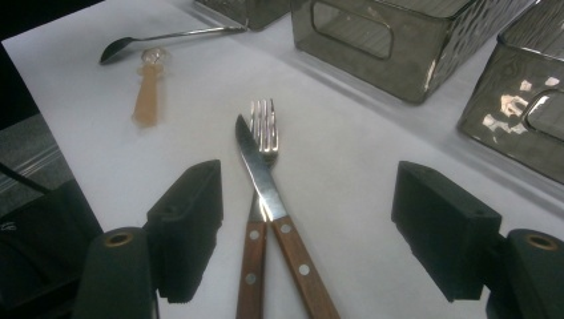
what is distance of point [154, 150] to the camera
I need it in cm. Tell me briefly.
24.8 cm from the camera.

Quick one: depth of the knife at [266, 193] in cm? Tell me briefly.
It's roughly 20.1 cm from the lens.

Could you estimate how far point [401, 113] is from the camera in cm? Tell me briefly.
Its depth is about 24.0 cm.

